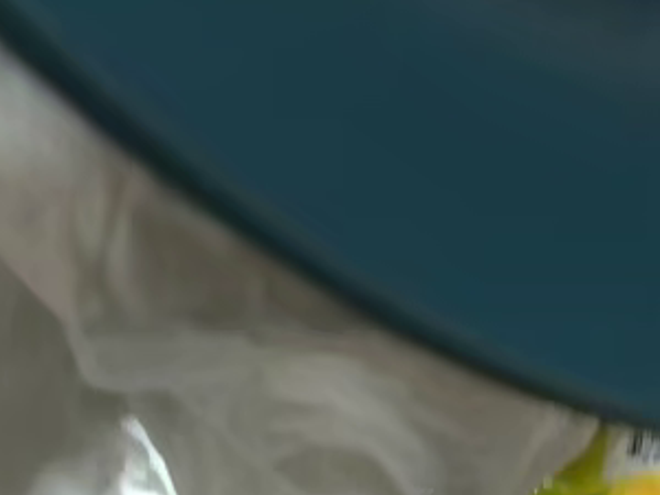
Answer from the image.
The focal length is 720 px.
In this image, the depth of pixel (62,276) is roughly 6.6 cm.
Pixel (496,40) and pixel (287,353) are 4.5 cm apart.
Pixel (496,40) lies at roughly 8.9 cm from the camera.
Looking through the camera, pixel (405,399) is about 7.4 cm away.
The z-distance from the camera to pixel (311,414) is 7.1 cm.
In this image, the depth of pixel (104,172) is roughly 6.7 cm.
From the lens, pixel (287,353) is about 7.0 cm away.
